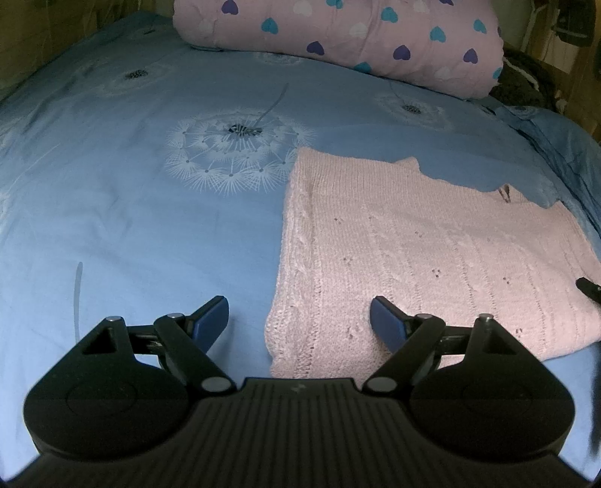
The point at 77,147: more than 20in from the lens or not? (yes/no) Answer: No.
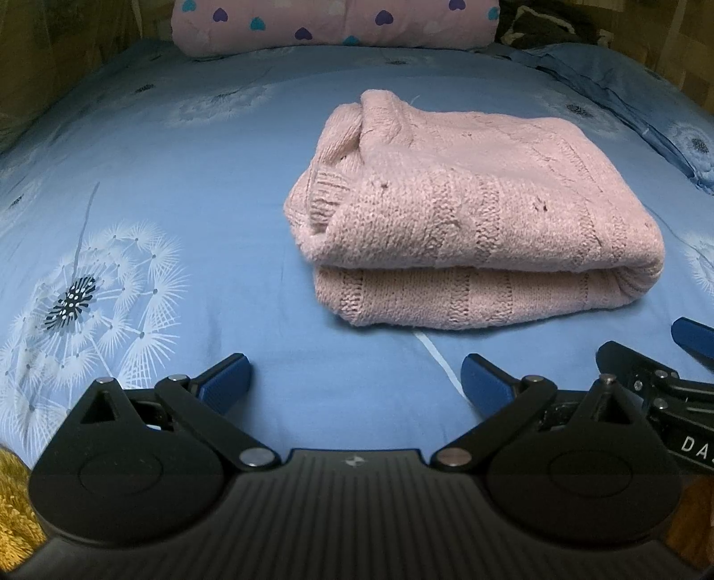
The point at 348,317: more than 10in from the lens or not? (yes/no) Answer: No.
